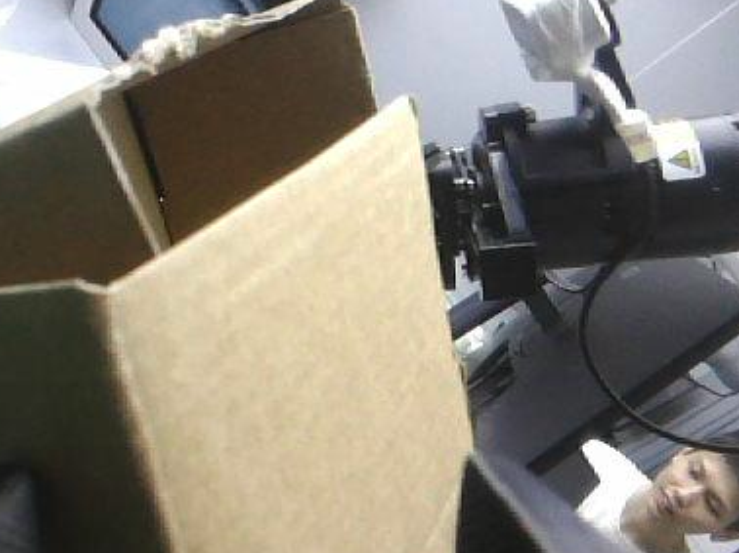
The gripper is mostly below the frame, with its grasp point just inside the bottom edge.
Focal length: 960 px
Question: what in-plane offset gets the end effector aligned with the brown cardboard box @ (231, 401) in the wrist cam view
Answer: Left: 0.3 cm; up: 1.3 cm.

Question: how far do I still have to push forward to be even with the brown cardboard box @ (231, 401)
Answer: ~0.8 cm.

